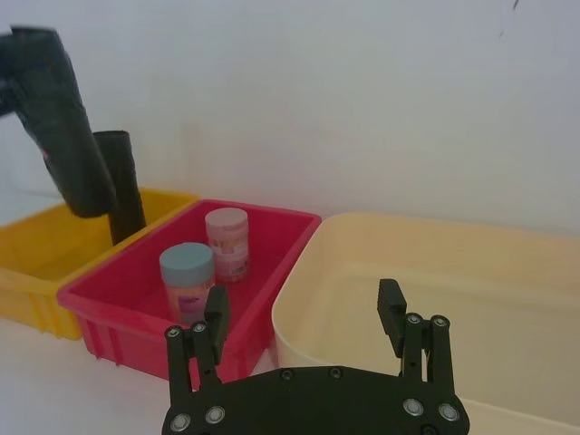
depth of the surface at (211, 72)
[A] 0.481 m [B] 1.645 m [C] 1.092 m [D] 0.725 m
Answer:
A
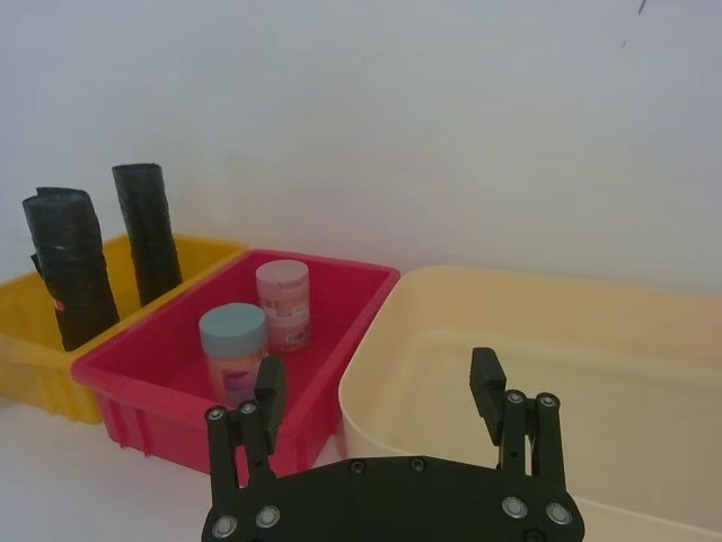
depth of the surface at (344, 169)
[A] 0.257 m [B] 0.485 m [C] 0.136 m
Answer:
B
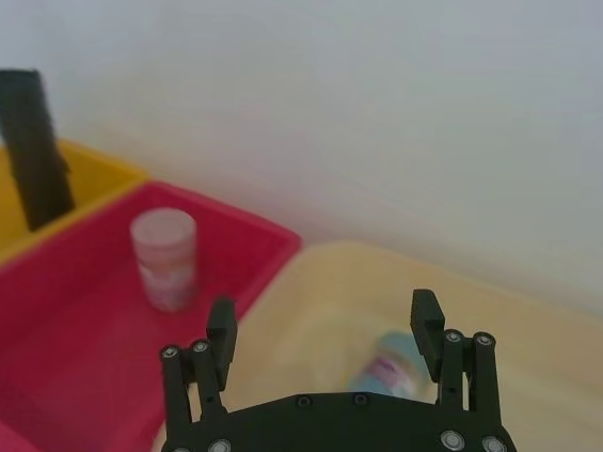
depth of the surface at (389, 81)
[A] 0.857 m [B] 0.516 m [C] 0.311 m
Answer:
C
